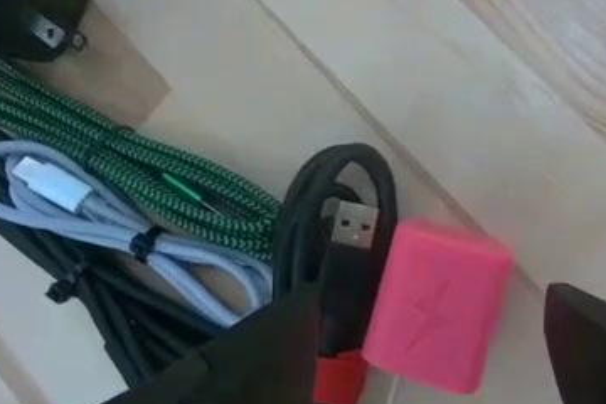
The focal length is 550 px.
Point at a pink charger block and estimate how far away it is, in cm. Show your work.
Location: (450, 263)
Edge pixels: (379, 289), (496, 322)
Apparent span = sqrt((496 - 379)**2 + (322 - 289)**2) = 122 px
True span ~ 3.1 cm
Distance from the camera = focal length * true span / apparent span = 550 * 3.1 / 122 = 14.0 cm
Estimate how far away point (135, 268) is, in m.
0.192
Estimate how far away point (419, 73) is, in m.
0.172
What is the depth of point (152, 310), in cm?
18.3
